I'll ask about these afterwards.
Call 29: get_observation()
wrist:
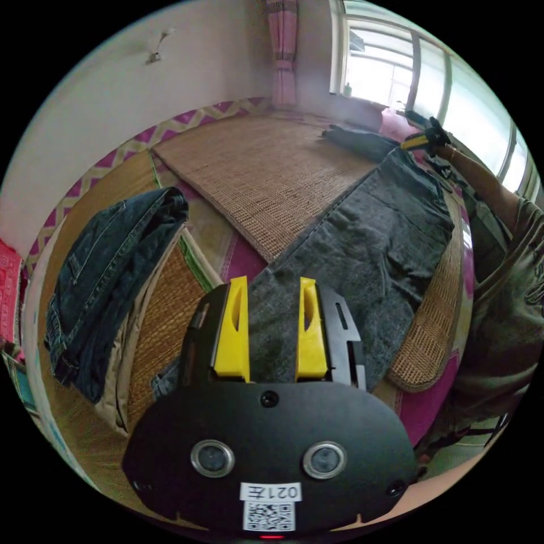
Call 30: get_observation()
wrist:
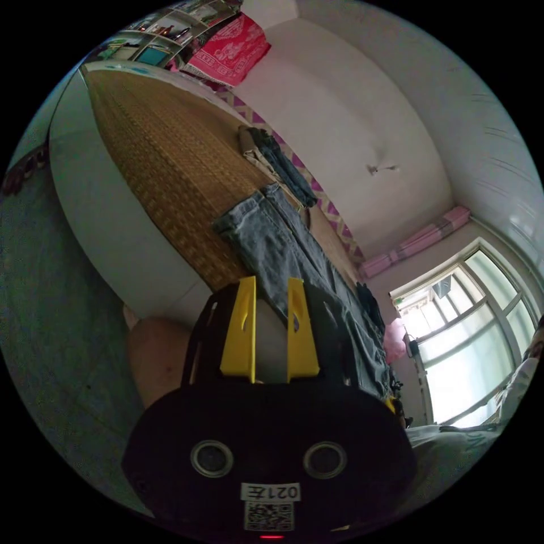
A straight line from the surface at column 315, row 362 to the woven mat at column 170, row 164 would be 264mm long.
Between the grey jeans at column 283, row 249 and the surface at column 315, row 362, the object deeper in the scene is the grey jeans at column 283, row 249.
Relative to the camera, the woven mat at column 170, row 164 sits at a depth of 159mm.
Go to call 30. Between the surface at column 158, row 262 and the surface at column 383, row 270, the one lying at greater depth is the surface at column 383, row 270.
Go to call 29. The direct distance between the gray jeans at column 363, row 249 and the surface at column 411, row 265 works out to 106mm.
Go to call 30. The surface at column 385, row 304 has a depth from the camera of 1679mm.
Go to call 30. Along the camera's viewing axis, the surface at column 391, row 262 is 1881mm out.
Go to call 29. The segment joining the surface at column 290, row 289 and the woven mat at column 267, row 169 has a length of 360mm.
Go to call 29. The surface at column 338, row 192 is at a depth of 330mm.
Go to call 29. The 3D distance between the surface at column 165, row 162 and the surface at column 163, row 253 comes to 642mm.
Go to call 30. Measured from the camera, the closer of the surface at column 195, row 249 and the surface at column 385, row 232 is the surface at column 195, row 249.
